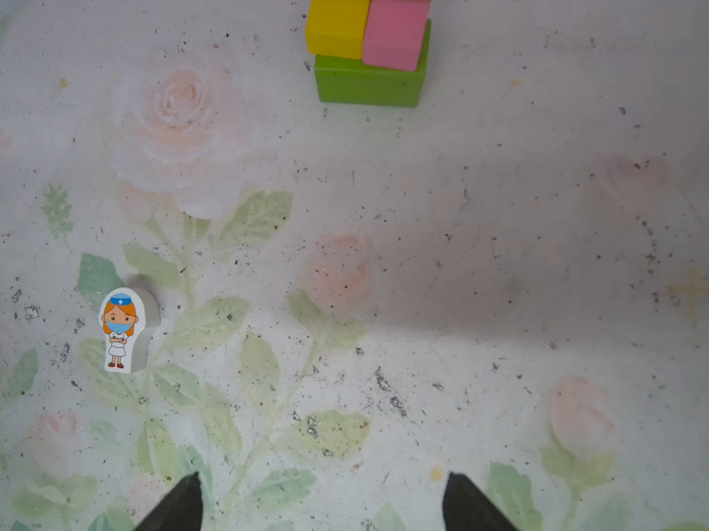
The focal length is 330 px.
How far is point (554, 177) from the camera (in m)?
0.197
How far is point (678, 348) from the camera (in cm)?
18.8
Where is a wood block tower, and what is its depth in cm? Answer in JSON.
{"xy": [367, 27], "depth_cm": 16.5}
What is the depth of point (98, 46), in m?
0.230
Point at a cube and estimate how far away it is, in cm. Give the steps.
Location: (337, 12)
Opposite edges: (307, 22), (364, 29)
Size in the image = sqrt((364 - 307)^2 + (29 - 22)^2) = 57 px
True size: about 2.9 cm
Depth = focal length * true size / size in the image = 330 * 2.9 / 57 = 16.8 cm
